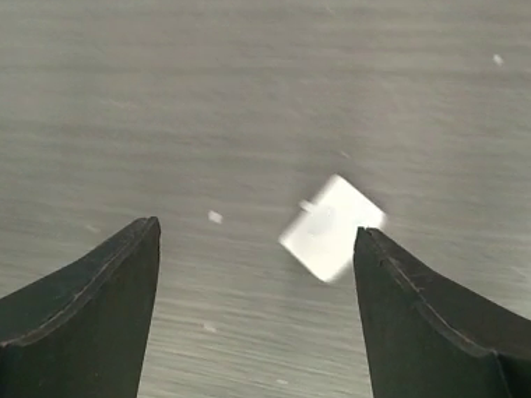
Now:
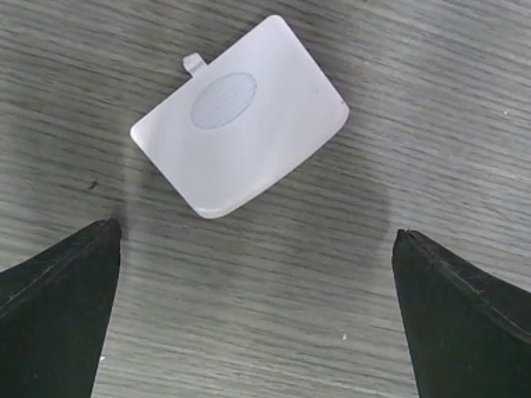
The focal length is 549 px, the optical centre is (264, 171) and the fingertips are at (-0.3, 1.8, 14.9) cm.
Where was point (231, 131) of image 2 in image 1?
[327, 234]
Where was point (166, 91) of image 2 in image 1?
[293, 218]
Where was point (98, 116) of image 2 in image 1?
[263, 237]
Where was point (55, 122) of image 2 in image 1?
[245, 243]
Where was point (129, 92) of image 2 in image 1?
[276, 223]
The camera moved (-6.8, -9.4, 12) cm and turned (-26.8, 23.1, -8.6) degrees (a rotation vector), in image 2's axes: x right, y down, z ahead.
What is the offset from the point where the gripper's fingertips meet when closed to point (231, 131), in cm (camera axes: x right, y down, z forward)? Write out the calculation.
Match in image 1: (327, 234)
Lens distortion: small
Without the rotation = (327, 234) rotated by (26.8, -23.1, 8.6) degrees = (104, -46)
Shift in y = -46 - 131 = -177 px
Pixels from centre = -46 - 171 = -217 px
Depth = (focal length · move down - pixels from centre · move ahead) / shift = (549 · (-9.4) - (-217) · 12) / (-177) = (-5160.6 - (-2604)) / (-177) = -2556.6 / (-177) = 14.4 cm
Right of the camera = (x - centre x) · depth / focal length = (231 - 264) · 14.4 / 549 = -0.9 cm
Down from the camera = (y - centre y) · depth / focal length = (131 - 171) · 14.4 / 549 = -1.0 cm
From the fingertips = (right, down, depth) - fingertips = (-0.9, -1.0, 14.4) - (-0.3, 1.8, 14.9) = (-0.6, -2.8, -0.5) cm
Is that point where the fingertips would close? no
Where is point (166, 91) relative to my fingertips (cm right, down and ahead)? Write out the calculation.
Match in image 1: (293, 218)
Lens distortion: small
Without the rotation = (293, 218) rotated by (26.8, -23.1, 8.6) degrees = (66, -73)
Shift in y = -73 - 91 = -164 px
Pixels from centre = -73 - 171 = -244 px
Depth = (focal length · move down - pixels from centre · move ahead) / shift = (549 · (-9.4) - (-244) · 12) / (-164) = (-5160.6 - (-2928)) / (-164) = -2232.6 / (-164) = 13.6 cm
Right of the camera = (x - centre x) · depth / focal length = (166 - 264) · 13.6 / 549 = -2.4 cm
Down from the camera = (y - centre y) · depth / focal length = (91 - 171) · 13.6 / 549 = -2.0 cm
From the fingertips = (right, down, depth) - fingertips = (-2.4, -2.0, 13.6) - (-0.3, 1.8, 14.9) = (-2.1, -3.8, -1.3) cm
Is that point where the fingertips would close? no
